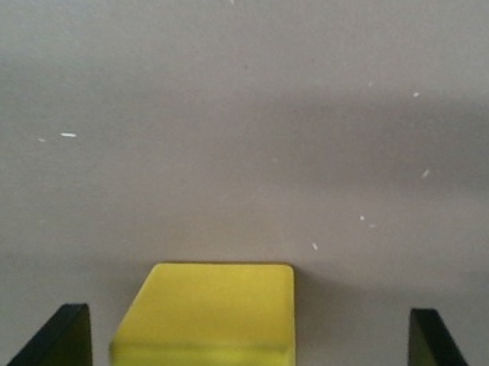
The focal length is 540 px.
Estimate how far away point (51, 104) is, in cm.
18.0
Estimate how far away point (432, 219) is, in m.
0.186
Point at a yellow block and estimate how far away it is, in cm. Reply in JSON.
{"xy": [201, 349], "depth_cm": 14.2}
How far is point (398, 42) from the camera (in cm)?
17.4
